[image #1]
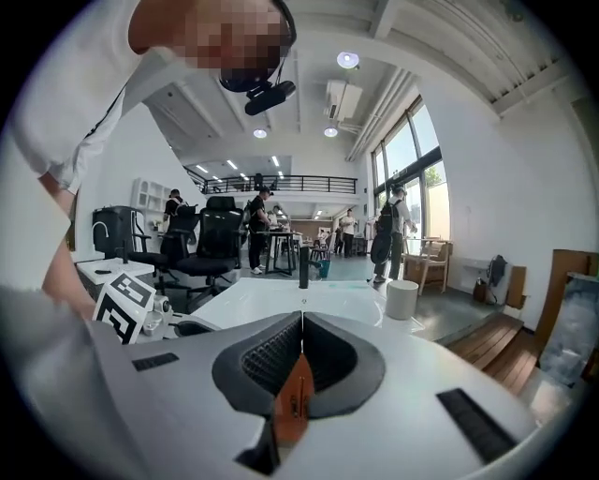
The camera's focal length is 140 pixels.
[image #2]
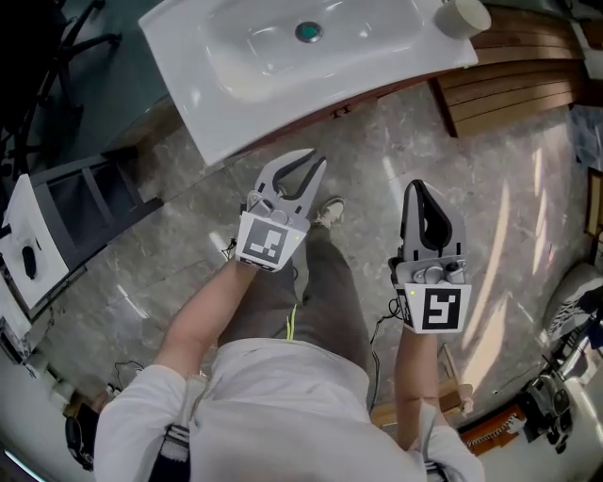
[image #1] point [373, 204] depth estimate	555 cm.
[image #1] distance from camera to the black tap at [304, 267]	60 cm.
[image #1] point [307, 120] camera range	531 cm.
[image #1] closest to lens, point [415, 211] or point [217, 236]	Point [217, 236].
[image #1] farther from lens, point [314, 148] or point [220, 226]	Point [314, 148].
